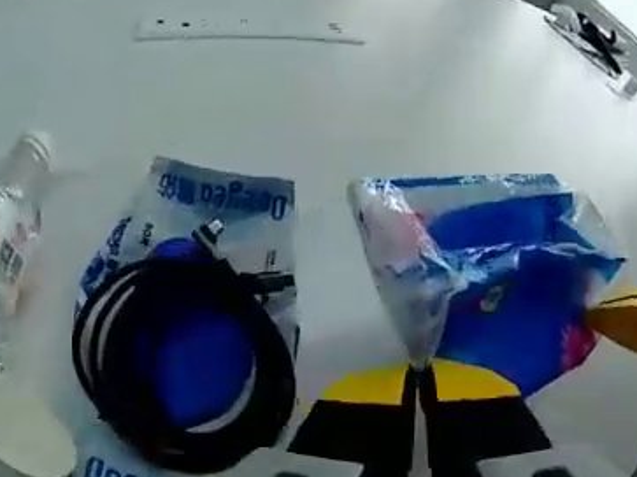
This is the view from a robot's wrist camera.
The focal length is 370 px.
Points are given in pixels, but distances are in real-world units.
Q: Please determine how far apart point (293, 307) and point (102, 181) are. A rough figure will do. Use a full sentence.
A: Measured point to point, point (293, 307) and point (102, 181) are 0.16 m apart.
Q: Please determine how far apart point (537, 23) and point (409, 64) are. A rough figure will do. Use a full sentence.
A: Measured point to point, point (537, 23) and point (409, 64) are 0.87 m apart.
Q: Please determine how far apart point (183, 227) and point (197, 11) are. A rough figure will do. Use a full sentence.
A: Measured point to point, point (183, 227) and point (197, 11) are 0.32 m apart.
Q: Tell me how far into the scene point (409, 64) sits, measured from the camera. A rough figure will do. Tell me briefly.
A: The depth of point (409, 64) is 0.43 m.
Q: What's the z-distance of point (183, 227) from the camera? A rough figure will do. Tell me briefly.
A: The camera is separated from point (183, 227) by 0.22 m.
